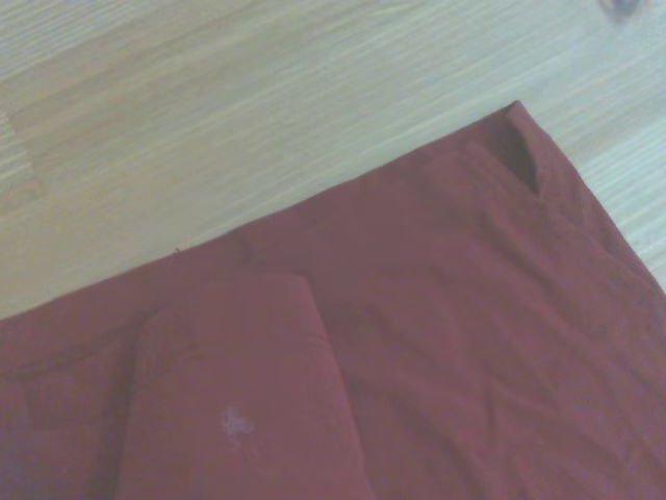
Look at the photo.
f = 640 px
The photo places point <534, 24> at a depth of 25.0 centimetres.
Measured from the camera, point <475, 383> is 21.4 centimetres away.
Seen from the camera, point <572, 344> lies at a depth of 22.0 centimetres.
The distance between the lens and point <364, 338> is 21.6 centimetres.
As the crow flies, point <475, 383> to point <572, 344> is 3.7 centimetres.
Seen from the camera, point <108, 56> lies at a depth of 23.5 centimetres.
